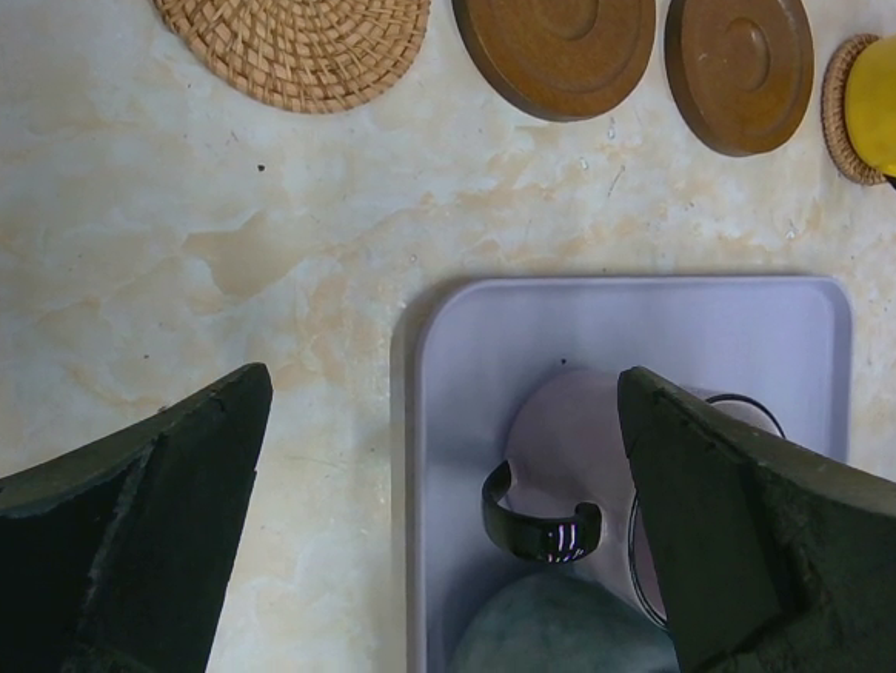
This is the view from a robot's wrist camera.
<question>If we only count the gripper's forward direction, how far is the woven coaster at <307, 19> from the fingertips?</question>
<answer>142 millimetres.</answer>
<question>Would moving the gripper 100 millimetres in its pointing direction leave it still before the dark wooden coaster at <553, 10>? Return a boolean.</question>
<answer>True</answer>
<question>Give the horizontal offset in the image from the fingertips to the dark wooden coaster at <553, 10>.</question>
<answer>48 millimetres right.</answer>
